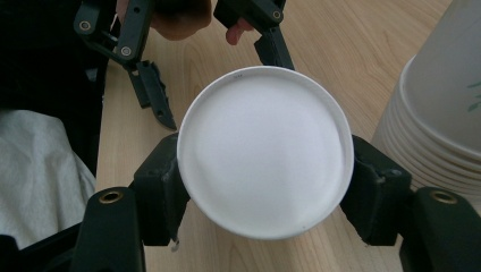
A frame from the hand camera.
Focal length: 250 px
What does the white paper cup seen at <266, 152> measure across (inches)? Round it. The true width of the white paper cup seen at <266, 152> is 2in.
What's the distance from my viewpoint to the white paper cup seen at <266, 152> (inches)? Round it. The z-distance from the camera to the white paper cup seen at <266, 152> is 3in.
